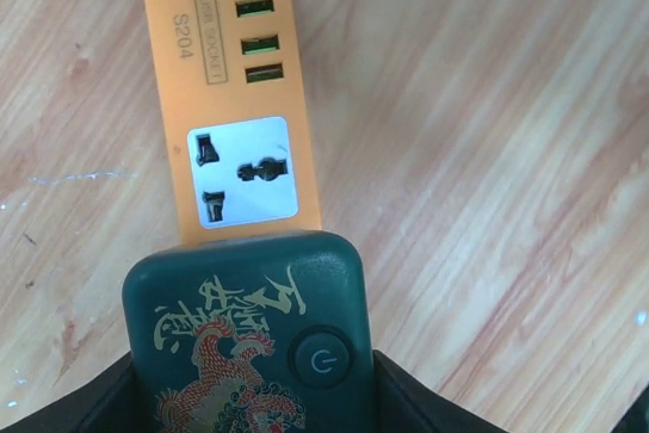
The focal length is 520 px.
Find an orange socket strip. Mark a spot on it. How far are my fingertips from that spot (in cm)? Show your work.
Where the fingertips would meet: at (263, 352), depth: about 14.9 cm
Orange socket strip: at (223, 37), depth: about 16.1 cm
Ahead = object depth - fingertip depth = 16.1 - 14.9 = 1.2 cm
Right of the fingertips: about -1.2 cm
Down from the fingertips: about -9.7 cm
Distance = sqrt(ahead^2 + right^2 + down^2) = sqrt(1.2^2 + (-1.2)^2 + (-9.7)^2) = 9.8 cm
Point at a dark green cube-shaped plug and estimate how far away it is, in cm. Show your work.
Pixel: (247, 313)
Edges: (134, 374), (368, 340)
Apparent span = sqrt((368 - 134)^2 + (374 - 340)^2) = 236 px
Actual span: about 5.4 cm
Depth = focal length * actual span / apparent span = 520 * 5.4 / 236 = 11.9 cm
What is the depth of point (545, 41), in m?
0.197
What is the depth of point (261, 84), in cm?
16.4
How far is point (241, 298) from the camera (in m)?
0.116
